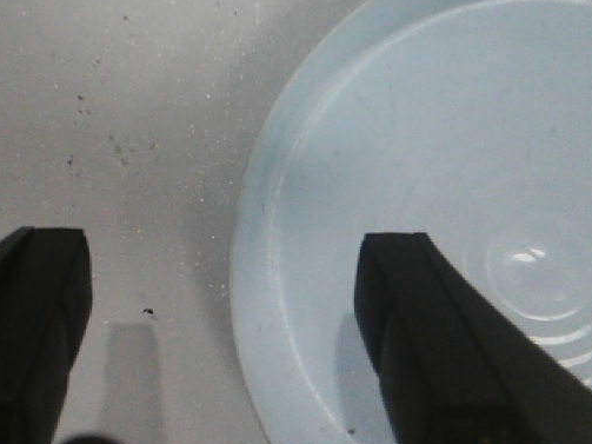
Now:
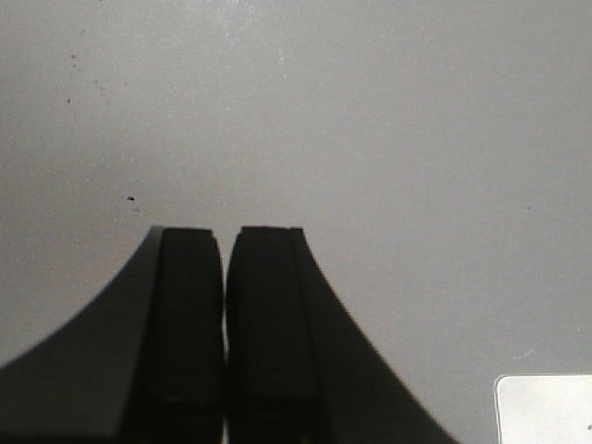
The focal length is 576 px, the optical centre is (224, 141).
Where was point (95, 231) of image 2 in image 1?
[104, 345]
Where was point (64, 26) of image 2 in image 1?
[77, 54]
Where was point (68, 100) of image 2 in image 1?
[78, 161]
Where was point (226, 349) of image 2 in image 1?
on the gripper
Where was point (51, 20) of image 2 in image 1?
[59, 44]
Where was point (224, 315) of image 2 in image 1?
on the gripper
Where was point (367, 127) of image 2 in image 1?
[479, 249]
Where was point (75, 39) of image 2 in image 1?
[92, 75]
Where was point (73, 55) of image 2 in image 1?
[88, 98]
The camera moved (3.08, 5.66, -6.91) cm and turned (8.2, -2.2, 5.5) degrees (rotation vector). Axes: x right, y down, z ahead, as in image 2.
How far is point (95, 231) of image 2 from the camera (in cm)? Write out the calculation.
In image 1: (104, 345)
Lens distortion: small
With the camera's turn undone = (104, 345) rotated by (-8.2, 2.2, -5.5) degrees = (145, 452)
Parallax in y = 452 - 231 = 221 px
Pixels from centre = 452 - 141 = 311 px
Depth = (focal length × move down - pixels from centre × move ahead) / parallax = (576 × 5.66 - 311 × (-6.91)) / 221 = (3260.16 - (-2149.01)) / 221 = 5409.17 / 221 = 24.5 cm
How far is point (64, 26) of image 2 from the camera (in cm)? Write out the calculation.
In image 1: (77, 54)
Lens distortion: small
With the camera's turn undone = (77, 54) rotated by (-8.2, 2.2, -5.5) degrees = (98, 150)
Parallax in y = 150 - 26 = 124 px
Pixels from centre = 150 - 141 = 9 px
Depth = (focal length × move down - pixels from centre × move ahead) / parallax = (576 × 5.66 - 9 × (-6.91)) / 124 = (3260.16 - (-62.19)) / 124 = 3322.35 / 124 = 26.8 cm
